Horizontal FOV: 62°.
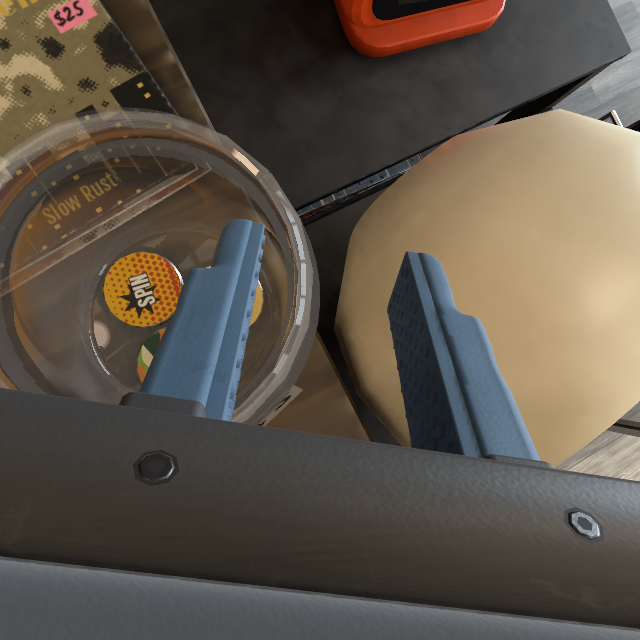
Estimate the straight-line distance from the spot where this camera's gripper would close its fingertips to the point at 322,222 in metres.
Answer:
0.515

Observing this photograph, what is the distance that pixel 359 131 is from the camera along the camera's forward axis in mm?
672

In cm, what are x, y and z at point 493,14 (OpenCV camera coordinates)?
(22.2, -39.1, 68.6)

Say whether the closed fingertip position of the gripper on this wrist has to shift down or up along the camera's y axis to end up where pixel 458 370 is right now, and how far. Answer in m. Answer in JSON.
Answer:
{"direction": "down", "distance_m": 0.025}

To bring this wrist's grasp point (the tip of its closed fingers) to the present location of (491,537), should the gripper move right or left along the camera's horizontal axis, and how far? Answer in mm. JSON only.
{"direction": "right", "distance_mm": 17}

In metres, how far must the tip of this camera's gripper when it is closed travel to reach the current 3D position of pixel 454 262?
0.209

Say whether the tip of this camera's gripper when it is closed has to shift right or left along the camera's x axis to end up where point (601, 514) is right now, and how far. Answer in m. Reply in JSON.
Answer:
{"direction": "right", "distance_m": 0.032}

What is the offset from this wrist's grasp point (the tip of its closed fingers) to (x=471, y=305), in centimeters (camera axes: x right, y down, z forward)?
(9.1, 0.6, 18.0)

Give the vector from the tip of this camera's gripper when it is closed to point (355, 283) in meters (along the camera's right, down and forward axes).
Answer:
(0.023, -0.012, 0.241)

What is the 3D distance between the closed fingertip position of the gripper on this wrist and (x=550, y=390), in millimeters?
228

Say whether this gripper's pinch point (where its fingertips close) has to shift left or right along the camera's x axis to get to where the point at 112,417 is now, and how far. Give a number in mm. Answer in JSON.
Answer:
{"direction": "left", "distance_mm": 27}

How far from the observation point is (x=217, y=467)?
60 millimetres

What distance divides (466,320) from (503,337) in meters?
0.220

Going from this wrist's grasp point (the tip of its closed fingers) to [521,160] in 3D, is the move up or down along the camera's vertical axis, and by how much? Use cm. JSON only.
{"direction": "up", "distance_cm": 9.4}

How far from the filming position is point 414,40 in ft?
2.185

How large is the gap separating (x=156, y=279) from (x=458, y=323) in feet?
1.014

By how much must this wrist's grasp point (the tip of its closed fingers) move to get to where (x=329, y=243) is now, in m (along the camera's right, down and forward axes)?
(0.009, -0.079, 0.505)

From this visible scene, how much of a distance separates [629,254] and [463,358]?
27.9cm

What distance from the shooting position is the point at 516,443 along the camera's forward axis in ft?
0.302

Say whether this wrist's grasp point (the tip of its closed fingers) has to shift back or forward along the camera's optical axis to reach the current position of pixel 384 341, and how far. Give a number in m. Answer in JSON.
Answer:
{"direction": "forward", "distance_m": 0.219}
